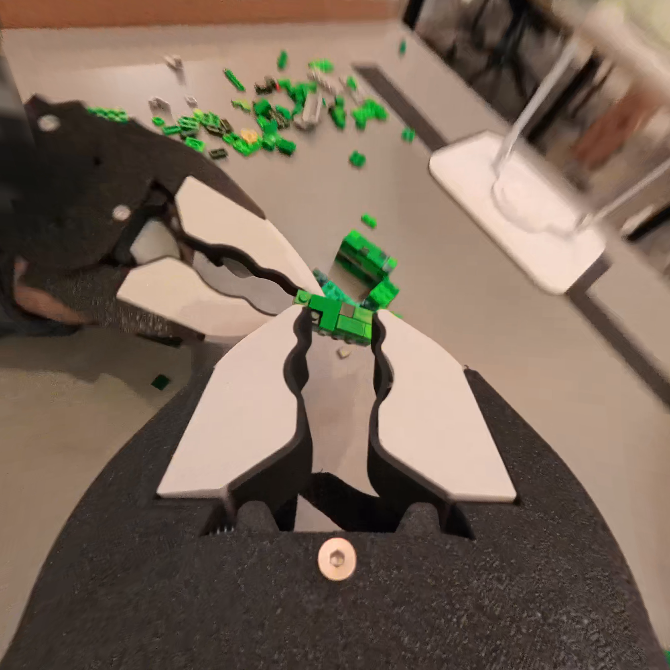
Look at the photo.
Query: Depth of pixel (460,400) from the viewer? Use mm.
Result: 83 mm
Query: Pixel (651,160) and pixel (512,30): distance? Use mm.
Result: 1504 mm
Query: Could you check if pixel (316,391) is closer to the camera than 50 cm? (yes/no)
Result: yes
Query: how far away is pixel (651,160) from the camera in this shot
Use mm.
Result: 2336 mm
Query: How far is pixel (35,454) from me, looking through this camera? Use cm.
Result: 18.2 cm
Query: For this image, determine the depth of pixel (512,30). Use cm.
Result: 179.3 cm
